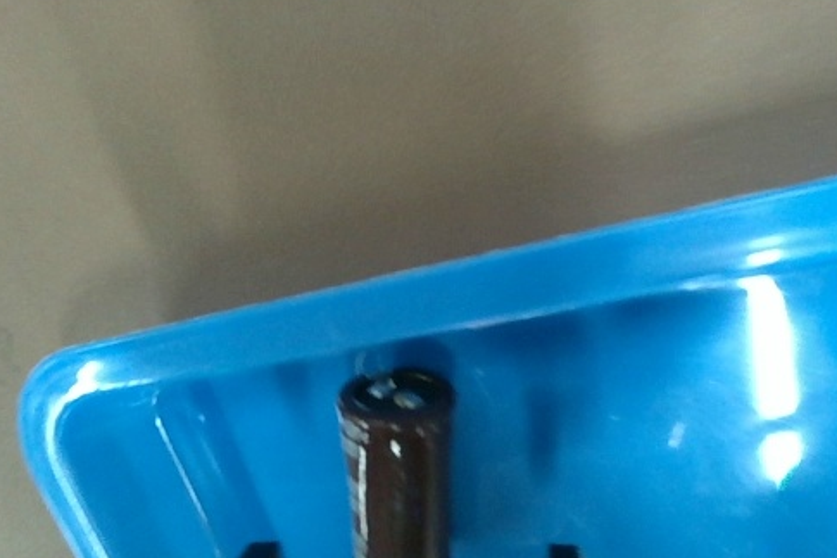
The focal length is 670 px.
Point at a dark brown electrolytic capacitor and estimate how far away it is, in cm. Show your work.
Position in the image: (397, 413)
Edges: (351, 491), (447, 491)
Size in the image = 447 - 351 = 96 px
Actual size ≈ 2.4 cm
Distance from the camera = focal length · actual size / size in the image = 670 · 2.4 / 96 = 16.8 cm
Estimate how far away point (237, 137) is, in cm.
17.0
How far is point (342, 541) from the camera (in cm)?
21.1
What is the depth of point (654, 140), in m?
0.147
